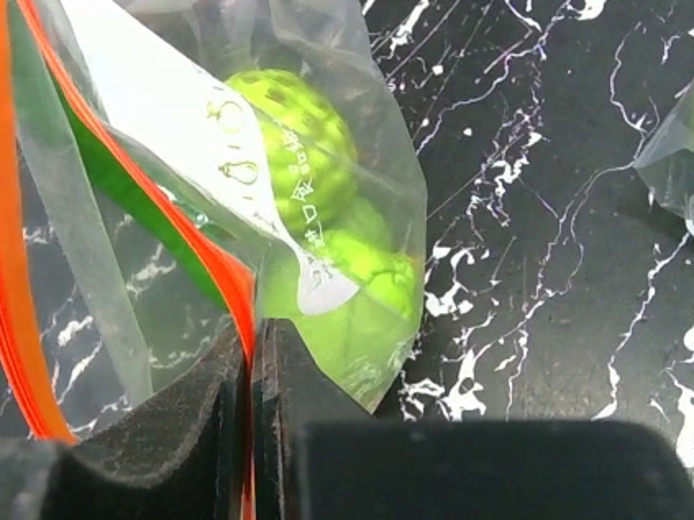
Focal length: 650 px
The distance between the lens and the spot at column 668, row 48 is 35.7 cm.
Of the spot at column 478, row 194 and the spot at column 71, row 305, nearest the camera position is the spot at column 478, row 194.
From the camera's viewpoint, the closer of the spot at column 688, row 501 and the spot at column 458, row 105 is the spot at column 688, row 501.
The distance between the camera and the spot at column 594, row 189 comes out to 34.5 cm.
